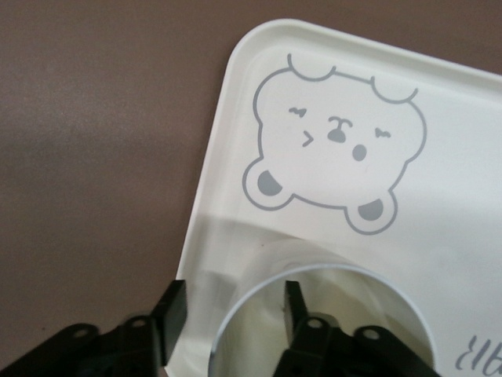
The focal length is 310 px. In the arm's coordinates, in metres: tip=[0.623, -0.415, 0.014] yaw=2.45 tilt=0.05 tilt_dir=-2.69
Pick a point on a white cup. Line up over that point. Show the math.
White cup: at (339, 288)
Where the gripper would land: (234, 307)
Gap right in the image ≈ 0.060 m
Gap up in the image ≈ 0.006 m
Image right, in the arm's axes = (cos(yaw), sin(yaw)) = (cos(2.45), sin(2.45)) = (-0.770, 0.638)
Image up, in the arm's axes = (-sin(yaw), cos(yaw)) = (-0.638, -0.770)
Move = gap right × image right + gap up × image up = 0.060 × (-0.770, 0.638) + 0.006 × (-0.638, -0.770) = (-0.050, 0.034) m
Target = tip + move = (0.623, -0.415) + (-0.050, 0.034) = (0.573, -0.381) m
Length of the move = √((-0.050)² + 0.034²) = 0.060 m
Lined up already (within 0.02 m)? 0.060 ≥ 0.02, so no
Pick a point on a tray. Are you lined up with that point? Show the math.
Tray: at (356, 143)
Where the gripper would land: (234, 307)
Gap right in the image ≈ 0.073 m
Gap up in the image ≈ 0.089 m
Image right, in the arm's axes = (cos(yaw), sin(yaw)) = (cos(2.45), sin(2.45)) = (-0.770, 0.638)
Image up, in the arm's axes = (-sin(yaw), cos(yaw)) = (-0.638, -0.770)
Move = gap right × image right + gap up × image up = 0.073 × (-0.770, 0.638) + 0.089 × (-0.638, -0.770) = (-0.113, -0.022) m
Target = tip + move = (0.623, -0.415) + (-0.113, -0.022) = (0.510, -0.437) m
Length of the move = √((-0.113)² + (-0.022)²) = 0.115 m
Lined up (within 0.02 m)? 0.115 ≥ 0.02, so no
